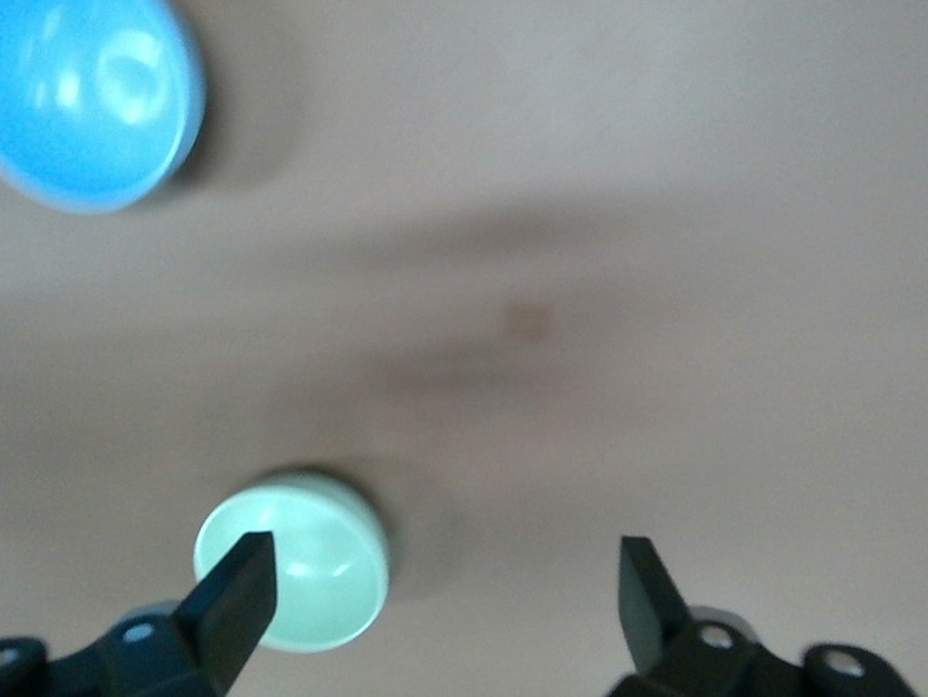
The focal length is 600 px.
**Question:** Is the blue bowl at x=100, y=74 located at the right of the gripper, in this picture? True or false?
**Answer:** False.

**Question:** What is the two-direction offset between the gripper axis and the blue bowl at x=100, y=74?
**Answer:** 21.3cm to the left; 18.6cm up.

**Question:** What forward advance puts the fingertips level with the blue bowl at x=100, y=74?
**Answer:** 20.0cm.

